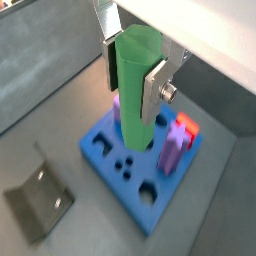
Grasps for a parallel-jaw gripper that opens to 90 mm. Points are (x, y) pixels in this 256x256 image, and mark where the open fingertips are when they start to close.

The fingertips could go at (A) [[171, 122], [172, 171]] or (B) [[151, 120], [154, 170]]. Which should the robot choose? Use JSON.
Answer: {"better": "A", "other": "misses"}

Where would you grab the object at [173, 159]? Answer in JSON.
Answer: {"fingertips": [[160, 135], [189, 156]]}

